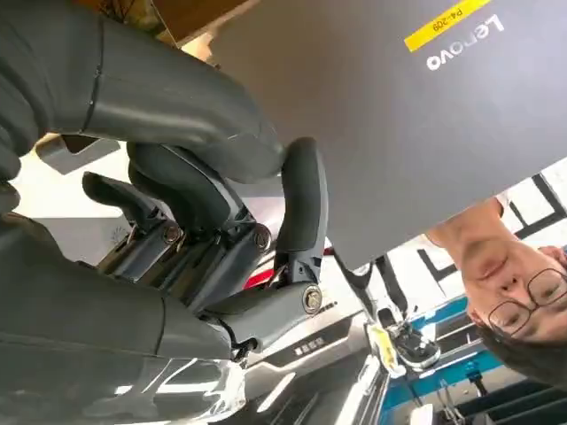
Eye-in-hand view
Relative to the camera, point (488, 111) sits at a depth of 0.3 m.
A string stretched from point (470, 127) to point (330, 297) would measure 5.5 m.
The actual distance between point (405, 319) and point (449, 18) is close to 1.7 m.
The depth of point (470, 127) is 0.3 m.
In camera coordinates, point (374, 307) has a depth of 1.8 m.
Point (411, 305) sits 1.9 m from the camera.
Point (330, 297) lies at roughly 5.7 m from the camera.
Point (405, 319) is at a depth of 1.8 m.
